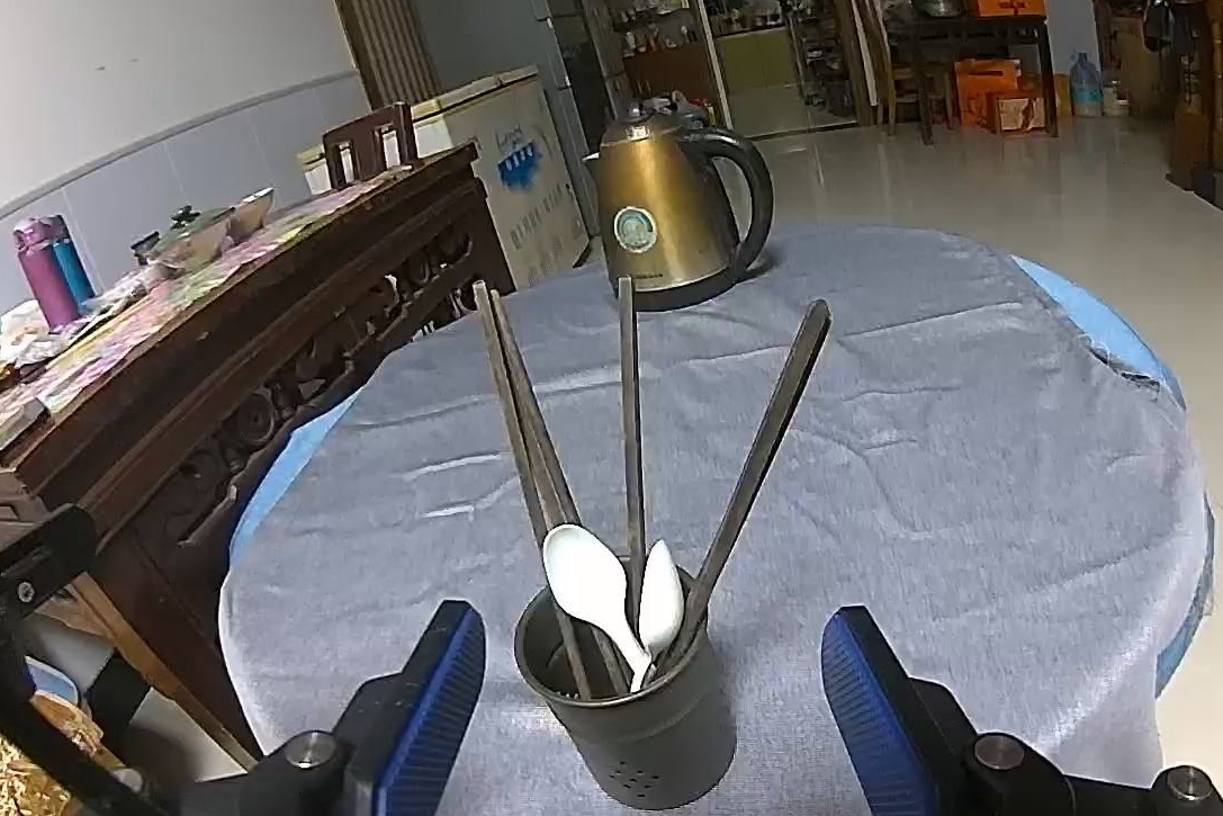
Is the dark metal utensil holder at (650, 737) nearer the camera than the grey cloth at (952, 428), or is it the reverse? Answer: dark metal utensil holder
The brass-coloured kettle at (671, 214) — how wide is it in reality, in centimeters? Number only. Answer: 20
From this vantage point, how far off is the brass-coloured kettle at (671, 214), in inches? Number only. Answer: 29
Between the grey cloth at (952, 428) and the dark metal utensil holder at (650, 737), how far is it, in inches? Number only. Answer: 13
